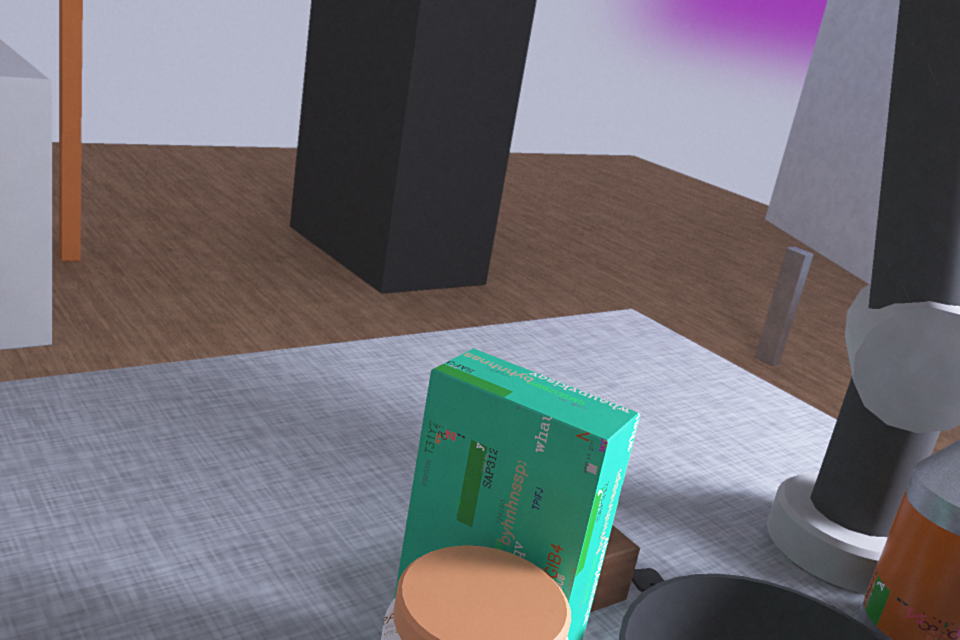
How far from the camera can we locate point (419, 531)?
46.1cm

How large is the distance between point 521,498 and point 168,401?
0.395 meters

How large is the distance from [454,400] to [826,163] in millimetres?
4847

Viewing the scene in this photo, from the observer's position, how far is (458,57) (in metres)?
3.029

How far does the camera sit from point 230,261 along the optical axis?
3.274 meters

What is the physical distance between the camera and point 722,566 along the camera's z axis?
2.091ft

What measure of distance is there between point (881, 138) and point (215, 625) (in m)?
4.543

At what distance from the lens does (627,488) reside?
71.4 cm

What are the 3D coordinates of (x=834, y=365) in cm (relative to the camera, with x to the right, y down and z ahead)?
(126.0, 16.2, 331.1)

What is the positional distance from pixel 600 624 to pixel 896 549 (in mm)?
186

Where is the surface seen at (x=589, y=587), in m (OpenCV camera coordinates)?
(0.053, 0.129, 0.450)

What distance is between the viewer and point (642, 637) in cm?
49.0

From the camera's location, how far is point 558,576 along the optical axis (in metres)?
0.424

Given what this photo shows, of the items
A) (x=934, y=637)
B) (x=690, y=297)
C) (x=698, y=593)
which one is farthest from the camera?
(x=690, y=297)

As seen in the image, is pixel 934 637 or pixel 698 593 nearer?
pixel 698 593

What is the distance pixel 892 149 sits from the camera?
0.577 m

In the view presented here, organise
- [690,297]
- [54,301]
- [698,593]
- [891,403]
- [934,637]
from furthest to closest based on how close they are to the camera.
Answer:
[690,297] → [54,301] → [891,403] → [934,637] → [698,593]

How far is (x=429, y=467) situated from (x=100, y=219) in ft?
10.973

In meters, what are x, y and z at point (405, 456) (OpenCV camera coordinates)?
(-0.056, 0.103, 0.703)

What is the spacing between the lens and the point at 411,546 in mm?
466

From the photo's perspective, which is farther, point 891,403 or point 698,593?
point 891,403

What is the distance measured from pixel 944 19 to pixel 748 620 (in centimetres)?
36.0
